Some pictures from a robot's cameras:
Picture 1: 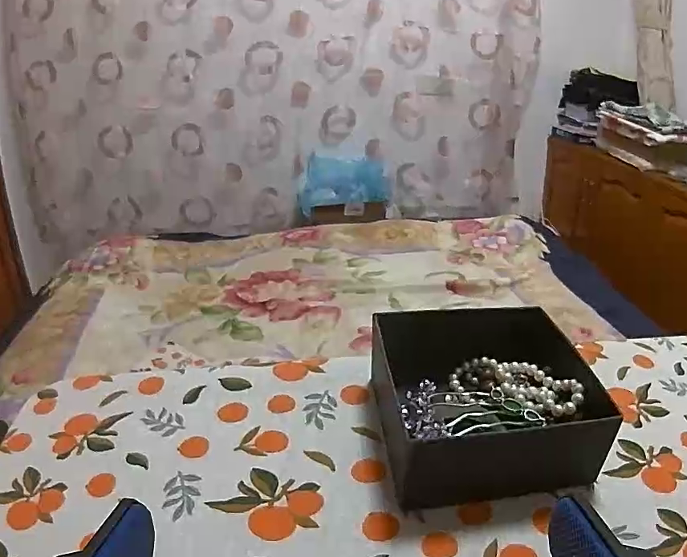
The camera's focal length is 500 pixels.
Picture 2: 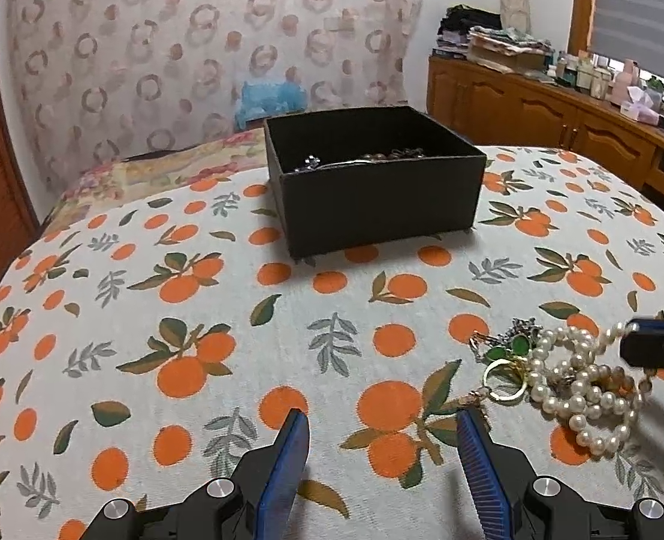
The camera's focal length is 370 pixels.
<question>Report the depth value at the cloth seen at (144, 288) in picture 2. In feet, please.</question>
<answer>Around 0.7 ft</answer>
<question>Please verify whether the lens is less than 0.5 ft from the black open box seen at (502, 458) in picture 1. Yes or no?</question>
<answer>No</answer>
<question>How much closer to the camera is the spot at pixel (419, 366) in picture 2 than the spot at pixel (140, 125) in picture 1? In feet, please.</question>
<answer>5.7 ft</answer>
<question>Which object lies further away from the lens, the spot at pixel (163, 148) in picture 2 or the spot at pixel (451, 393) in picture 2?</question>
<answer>The spot at pixel (163, 148) in picture 2</answer>
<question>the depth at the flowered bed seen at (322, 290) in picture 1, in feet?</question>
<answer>Around 3.8 ft</answer>
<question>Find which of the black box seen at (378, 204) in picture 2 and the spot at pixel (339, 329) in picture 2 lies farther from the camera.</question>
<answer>The black box seen at (378, 204) in picture 2</answer>
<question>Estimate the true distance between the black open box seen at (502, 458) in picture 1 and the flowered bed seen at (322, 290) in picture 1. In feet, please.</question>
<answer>Around 3.1 ft</answer>
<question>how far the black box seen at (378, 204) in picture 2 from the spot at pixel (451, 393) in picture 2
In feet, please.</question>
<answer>Around 0.4 ft</answer>
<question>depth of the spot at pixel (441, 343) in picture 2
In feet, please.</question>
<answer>Around 0.6 ft</answer>
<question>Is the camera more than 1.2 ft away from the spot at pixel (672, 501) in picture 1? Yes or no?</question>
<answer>No</answer>
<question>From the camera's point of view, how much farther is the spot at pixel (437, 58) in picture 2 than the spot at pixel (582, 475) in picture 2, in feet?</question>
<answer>Around 6.0 ft</answer>
